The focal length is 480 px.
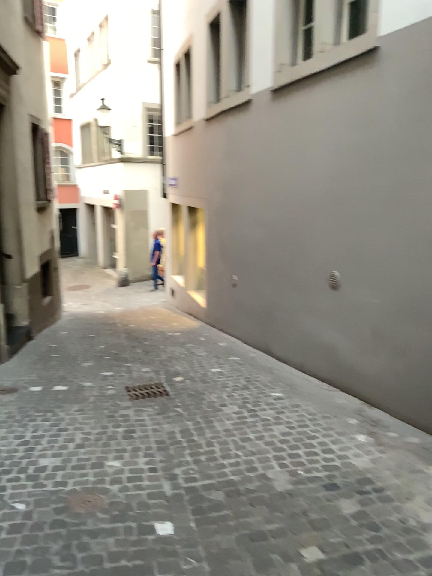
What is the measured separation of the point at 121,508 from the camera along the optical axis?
8.09 feet

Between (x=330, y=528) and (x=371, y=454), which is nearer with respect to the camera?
(x=330, y=528)

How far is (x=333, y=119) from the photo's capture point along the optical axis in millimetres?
4121

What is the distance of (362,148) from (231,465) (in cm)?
254

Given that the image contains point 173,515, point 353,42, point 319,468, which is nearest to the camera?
point 173,515

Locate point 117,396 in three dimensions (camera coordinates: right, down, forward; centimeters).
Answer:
(-87, 102, 429)

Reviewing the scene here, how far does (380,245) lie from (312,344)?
1410 mm

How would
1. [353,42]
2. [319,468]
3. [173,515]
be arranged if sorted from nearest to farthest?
[173,515], [319,468], [353,42]

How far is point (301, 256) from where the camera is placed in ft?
15.8

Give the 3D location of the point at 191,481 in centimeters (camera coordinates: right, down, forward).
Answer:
(-14, 114, 275)

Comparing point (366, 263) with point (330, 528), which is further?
point (366, 263)

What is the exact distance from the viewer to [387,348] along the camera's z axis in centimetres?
364

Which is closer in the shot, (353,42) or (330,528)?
(330,528)

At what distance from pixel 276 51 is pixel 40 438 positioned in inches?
167

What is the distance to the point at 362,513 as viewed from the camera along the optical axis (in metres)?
2.37

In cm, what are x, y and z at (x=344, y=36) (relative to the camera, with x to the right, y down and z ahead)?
(105, -200, 393)

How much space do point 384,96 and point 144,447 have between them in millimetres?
2988

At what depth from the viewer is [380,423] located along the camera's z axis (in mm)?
3492

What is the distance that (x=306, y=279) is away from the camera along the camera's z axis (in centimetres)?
475

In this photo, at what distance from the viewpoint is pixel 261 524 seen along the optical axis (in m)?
2.32

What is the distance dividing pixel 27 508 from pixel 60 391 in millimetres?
1993

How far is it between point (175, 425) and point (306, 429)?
954 millimetres

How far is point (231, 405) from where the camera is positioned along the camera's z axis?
3.99 metres
